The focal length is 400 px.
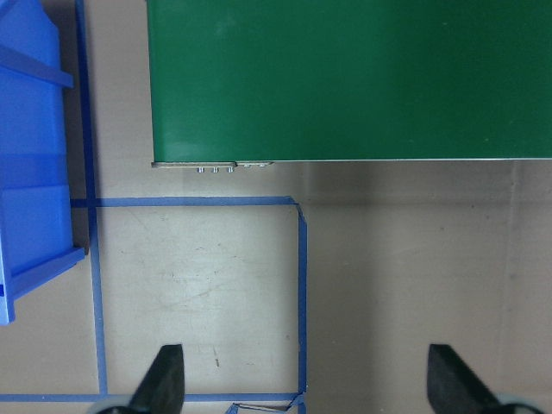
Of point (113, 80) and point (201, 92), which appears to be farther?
point (113, 80)

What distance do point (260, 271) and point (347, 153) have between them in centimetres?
17.6

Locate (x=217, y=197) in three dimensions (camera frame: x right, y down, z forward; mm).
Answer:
(-69, -12, 455)

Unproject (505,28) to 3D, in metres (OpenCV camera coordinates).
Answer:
(0.210, -0.166, 0.367)

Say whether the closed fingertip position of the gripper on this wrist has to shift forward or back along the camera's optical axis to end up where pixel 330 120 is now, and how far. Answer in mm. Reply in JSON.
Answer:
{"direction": "forward", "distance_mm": 216}

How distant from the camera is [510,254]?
46.5 cm

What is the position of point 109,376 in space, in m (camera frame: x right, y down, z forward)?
(-0.203, 0.202, 0.481)

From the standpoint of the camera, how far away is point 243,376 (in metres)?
0.48

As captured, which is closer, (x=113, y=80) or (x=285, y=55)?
(x=285, y=55)

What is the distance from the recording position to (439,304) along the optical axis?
1.550ft

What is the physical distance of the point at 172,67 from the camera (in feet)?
1.21

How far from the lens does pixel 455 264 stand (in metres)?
0.47

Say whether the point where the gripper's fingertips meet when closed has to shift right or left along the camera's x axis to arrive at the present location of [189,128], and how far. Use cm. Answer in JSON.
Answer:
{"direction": "left", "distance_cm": 9.6}

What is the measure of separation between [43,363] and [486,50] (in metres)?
0.59

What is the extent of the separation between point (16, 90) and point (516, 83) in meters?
0.46

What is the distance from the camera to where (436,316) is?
47.4 centimetres

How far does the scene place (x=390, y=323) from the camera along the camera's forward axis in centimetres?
47.5

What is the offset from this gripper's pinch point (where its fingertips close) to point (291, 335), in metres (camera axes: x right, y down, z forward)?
(0.003, 0.094, 0.316)

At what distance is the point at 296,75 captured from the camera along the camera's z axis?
1.219ft

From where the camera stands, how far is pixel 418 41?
14.50 inches

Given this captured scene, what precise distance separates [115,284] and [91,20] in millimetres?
294

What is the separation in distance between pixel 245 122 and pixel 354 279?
0.730 feet

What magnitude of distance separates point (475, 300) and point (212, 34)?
1.349 feet

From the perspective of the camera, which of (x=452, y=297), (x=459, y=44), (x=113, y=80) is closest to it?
(x=459, y=44)

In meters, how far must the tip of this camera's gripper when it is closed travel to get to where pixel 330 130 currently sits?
0.26

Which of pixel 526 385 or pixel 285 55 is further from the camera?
pixel 526 385

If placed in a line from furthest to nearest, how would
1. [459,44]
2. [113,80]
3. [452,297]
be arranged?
[452,297]
[113,80]
[459,44]
